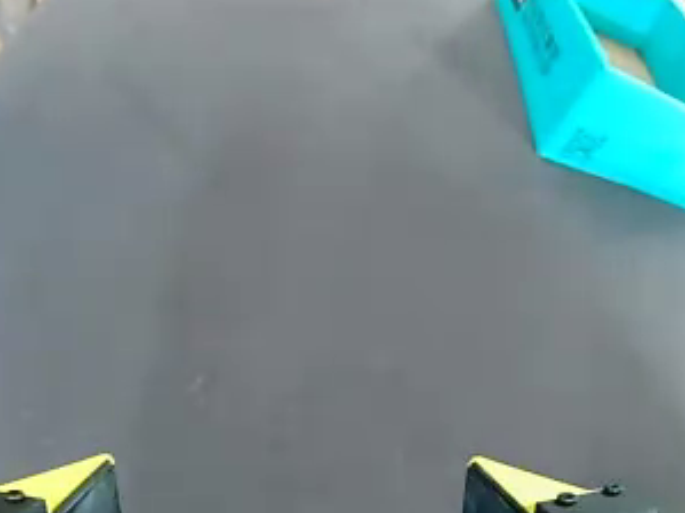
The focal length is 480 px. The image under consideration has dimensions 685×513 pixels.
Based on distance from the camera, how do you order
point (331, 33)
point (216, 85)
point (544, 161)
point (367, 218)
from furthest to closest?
1. point (331, 33)
2. point (544, 161)
3. point (216, 85)
4. point (367, 218)

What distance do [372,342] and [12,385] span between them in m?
0.275

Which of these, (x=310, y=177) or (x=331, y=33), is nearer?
(x=310, y=177)

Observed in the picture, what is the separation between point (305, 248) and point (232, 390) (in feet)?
0.418

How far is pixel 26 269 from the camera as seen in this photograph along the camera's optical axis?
12.94 inches

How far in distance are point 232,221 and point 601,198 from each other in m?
0.397

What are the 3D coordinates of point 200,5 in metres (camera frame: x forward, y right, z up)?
(0.524, -0.168, 0.316)

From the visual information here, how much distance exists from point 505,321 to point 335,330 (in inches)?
5.73

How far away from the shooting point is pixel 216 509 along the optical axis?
0.278 metres

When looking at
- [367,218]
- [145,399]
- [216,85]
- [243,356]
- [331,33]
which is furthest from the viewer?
[331,33]

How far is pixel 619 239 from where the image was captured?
46.4 centimetres

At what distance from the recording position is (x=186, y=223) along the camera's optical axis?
0.375 metres

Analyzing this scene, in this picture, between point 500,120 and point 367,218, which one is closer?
point 367,218

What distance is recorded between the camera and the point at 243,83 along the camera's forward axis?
0.464 metres

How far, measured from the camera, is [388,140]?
0.458 meters

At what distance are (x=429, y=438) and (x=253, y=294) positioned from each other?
17.0cm

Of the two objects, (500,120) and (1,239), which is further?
(500,120)

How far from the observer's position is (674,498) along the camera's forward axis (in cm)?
33.7

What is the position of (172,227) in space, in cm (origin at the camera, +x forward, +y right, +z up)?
(37.1, -13.6, 2.4)

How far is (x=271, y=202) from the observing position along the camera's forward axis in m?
0.399

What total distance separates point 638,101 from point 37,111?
600mm

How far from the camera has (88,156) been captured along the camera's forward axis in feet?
1.279

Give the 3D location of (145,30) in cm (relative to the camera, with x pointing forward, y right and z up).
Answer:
(48.7, -22.2, 26.9)
